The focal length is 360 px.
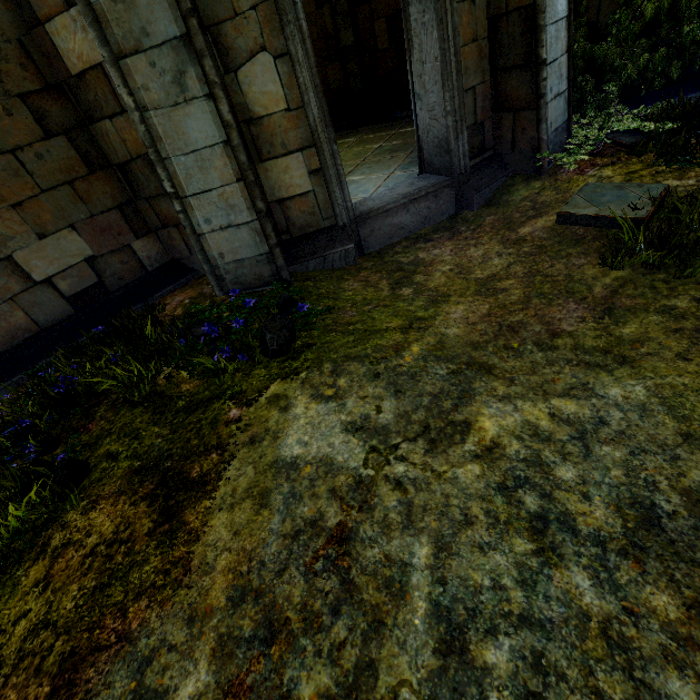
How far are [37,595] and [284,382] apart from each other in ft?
6.52

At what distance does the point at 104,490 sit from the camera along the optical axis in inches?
103

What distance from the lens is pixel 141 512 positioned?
239 centimetres

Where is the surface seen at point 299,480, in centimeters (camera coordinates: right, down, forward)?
(-32, 83, 227)

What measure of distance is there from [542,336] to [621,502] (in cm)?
144

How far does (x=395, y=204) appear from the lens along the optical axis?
4.99 m

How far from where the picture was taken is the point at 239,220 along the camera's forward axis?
4.00 metres

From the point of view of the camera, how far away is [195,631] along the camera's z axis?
1783 millimetres

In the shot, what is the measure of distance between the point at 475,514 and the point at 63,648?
229 centimetres

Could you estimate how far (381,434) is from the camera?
2.40m

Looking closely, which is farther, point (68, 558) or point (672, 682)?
point (68, 558)

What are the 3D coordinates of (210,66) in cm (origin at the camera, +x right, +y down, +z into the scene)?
(-126, -257, 323)

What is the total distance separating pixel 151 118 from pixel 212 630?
4228 mm

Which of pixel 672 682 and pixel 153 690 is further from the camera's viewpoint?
pixel 153 690

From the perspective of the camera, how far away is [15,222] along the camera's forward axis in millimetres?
4084

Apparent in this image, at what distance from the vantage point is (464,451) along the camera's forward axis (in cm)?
220

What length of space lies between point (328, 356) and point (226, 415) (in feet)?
3.20

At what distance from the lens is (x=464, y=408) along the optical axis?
2.46 metres

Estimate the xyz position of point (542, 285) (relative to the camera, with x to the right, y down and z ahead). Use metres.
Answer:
(1.89, -0.63, 3.49)

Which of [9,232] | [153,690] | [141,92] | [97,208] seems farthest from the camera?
[97,208]

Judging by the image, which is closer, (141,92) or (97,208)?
(141,92)

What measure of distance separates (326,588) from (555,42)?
6.29 metres

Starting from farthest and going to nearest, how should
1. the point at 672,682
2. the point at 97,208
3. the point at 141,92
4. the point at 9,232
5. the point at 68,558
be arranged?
the point at 97,208 > the point at 9,232 > the point at 141,92 > the point at 68,558 > the point at 672,682
